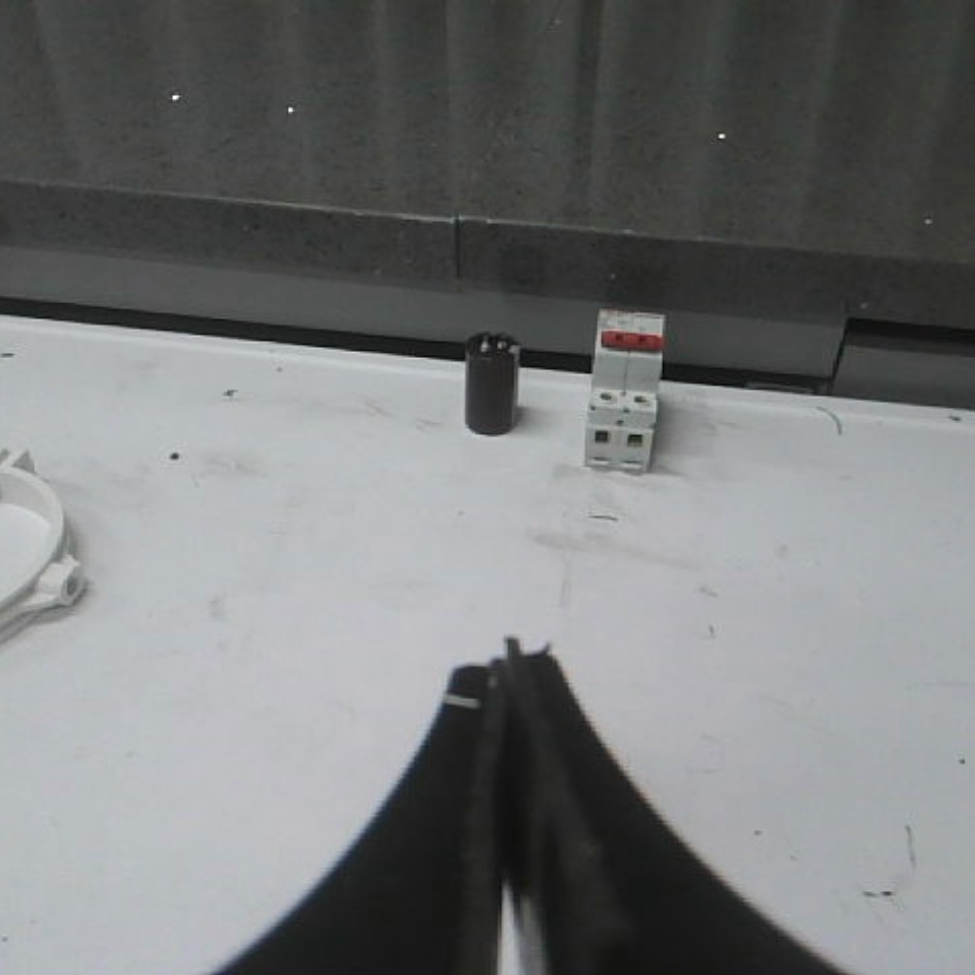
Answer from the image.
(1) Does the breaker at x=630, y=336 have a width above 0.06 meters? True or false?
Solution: false
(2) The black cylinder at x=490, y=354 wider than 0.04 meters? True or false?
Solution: false
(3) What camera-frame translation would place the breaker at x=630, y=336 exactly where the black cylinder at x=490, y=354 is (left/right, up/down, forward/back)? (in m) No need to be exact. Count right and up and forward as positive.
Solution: [-0.07, -0.01, 0.02]
